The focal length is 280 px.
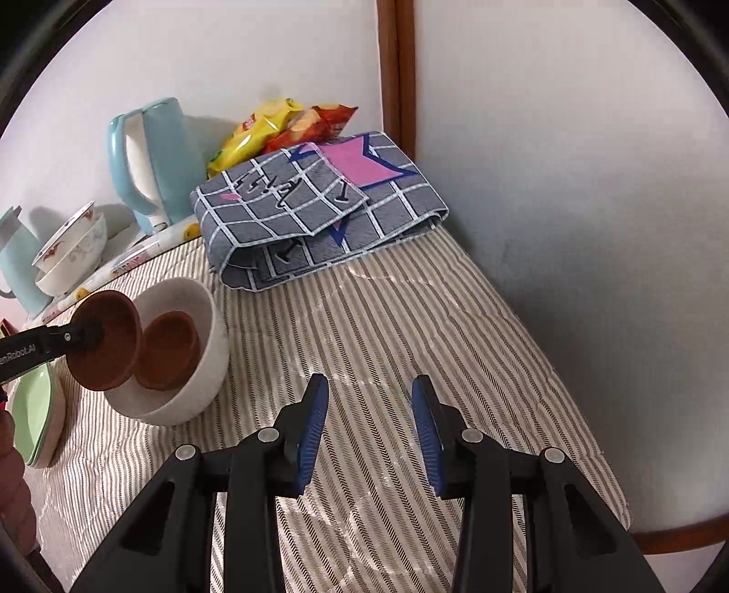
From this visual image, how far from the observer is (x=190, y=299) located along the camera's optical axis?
0.643 ft

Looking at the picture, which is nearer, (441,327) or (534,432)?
(534,432)

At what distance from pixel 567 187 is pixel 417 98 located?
0.344m

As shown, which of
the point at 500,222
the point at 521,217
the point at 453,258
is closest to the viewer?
the point at 453,258

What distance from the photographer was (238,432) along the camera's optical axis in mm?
177

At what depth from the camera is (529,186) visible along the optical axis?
11.12 inches

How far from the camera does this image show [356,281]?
26.3 cm

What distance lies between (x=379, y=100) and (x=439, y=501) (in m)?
0.624

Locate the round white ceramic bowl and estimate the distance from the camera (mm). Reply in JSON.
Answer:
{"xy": [207, 364], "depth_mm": 153}

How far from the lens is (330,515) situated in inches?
5.62

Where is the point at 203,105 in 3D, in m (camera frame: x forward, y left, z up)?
(0.327, 0.294, 0.363)

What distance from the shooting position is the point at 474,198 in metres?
0.399

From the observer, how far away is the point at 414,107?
1.411ft

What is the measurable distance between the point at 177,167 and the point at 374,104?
0.388 meters

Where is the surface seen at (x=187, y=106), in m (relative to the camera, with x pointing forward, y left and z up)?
(0.312, 0.323, 0.359)

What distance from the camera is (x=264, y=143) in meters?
0.342

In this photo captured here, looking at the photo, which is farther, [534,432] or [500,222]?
[500,222]

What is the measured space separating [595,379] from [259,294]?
15.83 inches
